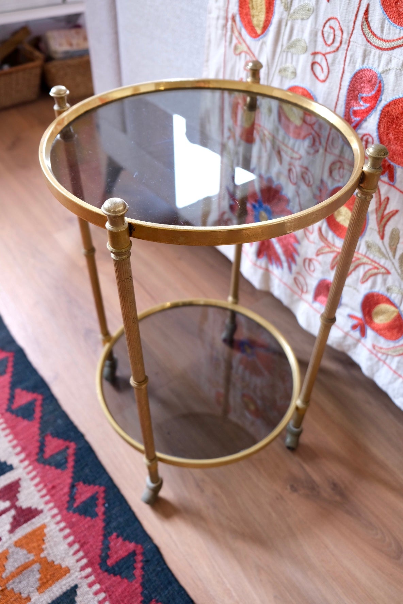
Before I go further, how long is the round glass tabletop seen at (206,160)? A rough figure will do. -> I'd put the round glass tabletop seen at (206,160) at 49 centimeters.
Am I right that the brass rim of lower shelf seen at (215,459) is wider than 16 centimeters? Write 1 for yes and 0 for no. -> 1
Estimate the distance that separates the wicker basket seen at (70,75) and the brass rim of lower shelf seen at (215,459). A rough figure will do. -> 172 centimeters or so.
